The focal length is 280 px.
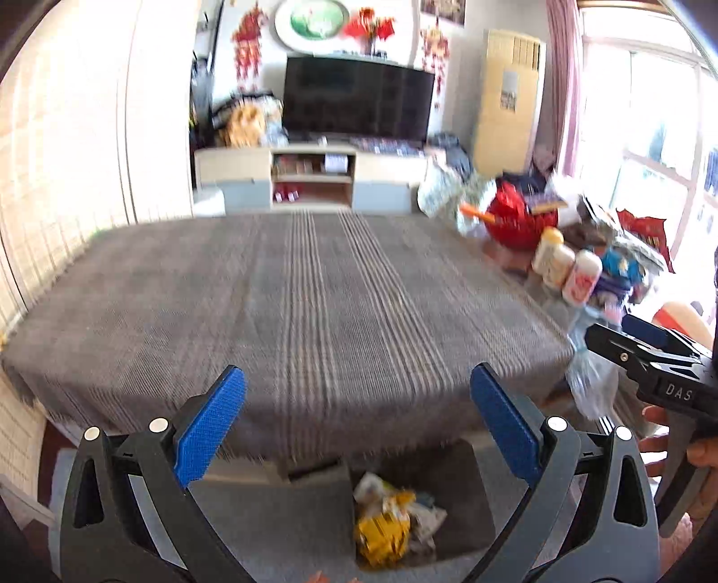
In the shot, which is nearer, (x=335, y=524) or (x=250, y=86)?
(x=335, y=524)

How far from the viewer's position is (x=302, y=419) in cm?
24.7

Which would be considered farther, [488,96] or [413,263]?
[488,96]

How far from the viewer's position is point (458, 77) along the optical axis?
1.68 metres

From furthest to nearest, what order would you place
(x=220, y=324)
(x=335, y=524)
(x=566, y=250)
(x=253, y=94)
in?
(x=253, y=94) > (x=566, y=250) > (x=335, y=524) > (x=220, y=324)

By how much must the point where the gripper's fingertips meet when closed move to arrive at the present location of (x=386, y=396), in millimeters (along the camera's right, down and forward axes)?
(26, 71, 126)

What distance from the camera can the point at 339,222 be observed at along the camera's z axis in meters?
0.62

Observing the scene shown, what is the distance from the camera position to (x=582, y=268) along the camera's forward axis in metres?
0.40

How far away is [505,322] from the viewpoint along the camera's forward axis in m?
0.37

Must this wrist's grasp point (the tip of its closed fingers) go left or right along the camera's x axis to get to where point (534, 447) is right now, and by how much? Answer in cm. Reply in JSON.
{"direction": "right", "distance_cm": 5.0}

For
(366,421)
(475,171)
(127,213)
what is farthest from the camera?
(475,171)

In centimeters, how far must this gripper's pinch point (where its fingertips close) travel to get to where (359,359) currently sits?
16.5

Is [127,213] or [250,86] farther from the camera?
[250,86]

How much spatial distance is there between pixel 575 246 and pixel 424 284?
1.491 ft

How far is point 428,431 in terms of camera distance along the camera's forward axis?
32.4cm

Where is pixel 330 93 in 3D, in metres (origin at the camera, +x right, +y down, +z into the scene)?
(-0.202, -1.365, 1.568)

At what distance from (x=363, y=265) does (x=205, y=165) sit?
147.7 cm

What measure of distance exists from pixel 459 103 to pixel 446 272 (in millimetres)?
2135

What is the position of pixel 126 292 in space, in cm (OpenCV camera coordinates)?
(-37.7, 0.4, 33.0)

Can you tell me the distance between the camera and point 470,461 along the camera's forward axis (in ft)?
1.10

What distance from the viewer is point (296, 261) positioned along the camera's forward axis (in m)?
0.46

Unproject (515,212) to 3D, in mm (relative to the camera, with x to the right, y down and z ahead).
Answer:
(385, -191, 590)

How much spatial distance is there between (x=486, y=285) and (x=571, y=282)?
19.6cm

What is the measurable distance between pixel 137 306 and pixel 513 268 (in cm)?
73.4

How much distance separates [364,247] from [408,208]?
52.87 inches

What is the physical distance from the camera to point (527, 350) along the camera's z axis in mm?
320

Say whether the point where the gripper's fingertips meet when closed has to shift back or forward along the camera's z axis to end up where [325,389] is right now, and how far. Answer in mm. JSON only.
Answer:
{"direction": "forward", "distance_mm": 124}
